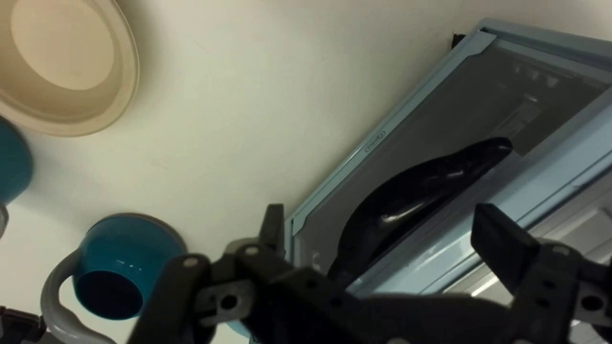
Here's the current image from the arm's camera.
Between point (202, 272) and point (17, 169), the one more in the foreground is point (202, 272).
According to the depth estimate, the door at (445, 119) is 36.0 cm from the camera.
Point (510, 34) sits 25.3 cm from the camera.
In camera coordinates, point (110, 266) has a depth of 37.3 cm.
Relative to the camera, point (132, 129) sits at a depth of 36.8 cm.
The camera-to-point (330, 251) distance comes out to 34.5 cm.
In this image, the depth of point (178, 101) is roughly 35.5 cm.
